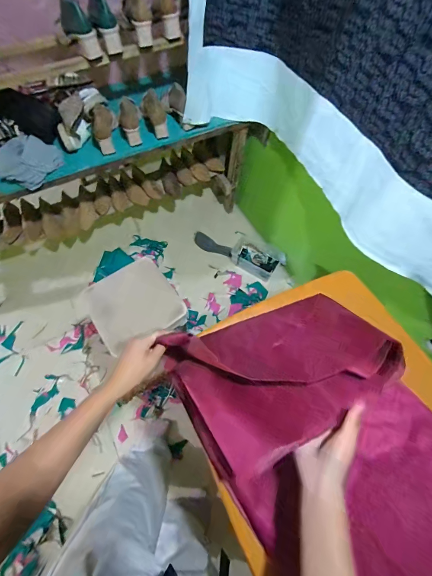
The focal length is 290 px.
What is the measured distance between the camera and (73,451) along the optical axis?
0.38 m

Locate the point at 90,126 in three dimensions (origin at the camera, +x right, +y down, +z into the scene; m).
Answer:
(-0.466, -0.597, 0.992)

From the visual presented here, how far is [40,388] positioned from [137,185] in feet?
3.50

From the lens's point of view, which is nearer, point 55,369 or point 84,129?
point 84,129

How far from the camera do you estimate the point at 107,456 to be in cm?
117.1

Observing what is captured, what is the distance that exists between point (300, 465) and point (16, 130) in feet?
4.09

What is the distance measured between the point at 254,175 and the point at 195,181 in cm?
35.7

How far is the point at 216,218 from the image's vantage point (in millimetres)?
1737

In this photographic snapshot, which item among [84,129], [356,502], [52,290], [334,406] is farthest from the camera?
[52,290]

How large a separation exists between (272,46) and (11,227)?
1.34 m

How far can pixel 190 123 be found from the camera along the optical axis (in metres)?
1.05

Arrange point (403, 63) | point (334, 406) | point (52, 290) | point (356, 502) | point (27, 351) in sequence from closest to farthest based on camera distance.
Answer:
1. point (334, 406)
2. point (356, 502)
3. point (403, 63)
4. point (27, 351)
5. point (52, 290)

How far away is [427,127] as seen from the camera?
0.59 metres

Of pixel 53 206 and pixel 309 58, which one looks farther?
pixel 53 206

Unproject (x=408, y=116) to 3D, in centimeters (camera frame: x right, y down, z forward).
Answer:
(41.7, -37.5, 62.4)

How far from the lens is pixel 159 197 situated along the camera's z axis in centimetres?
157.3

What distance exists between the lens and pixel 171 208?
165.1cm

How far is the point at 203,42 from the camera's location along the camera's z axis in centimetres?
88.0

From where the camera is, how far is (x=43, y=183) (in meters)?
0.93

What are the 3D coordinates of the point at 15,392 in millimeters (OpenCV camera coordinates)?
(-901, 465, 1269)

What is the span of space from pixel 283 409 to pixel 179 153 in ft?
4.67

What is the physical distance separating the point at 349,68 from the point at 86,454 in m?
1.56

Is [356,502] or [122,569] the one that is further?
[356,502]
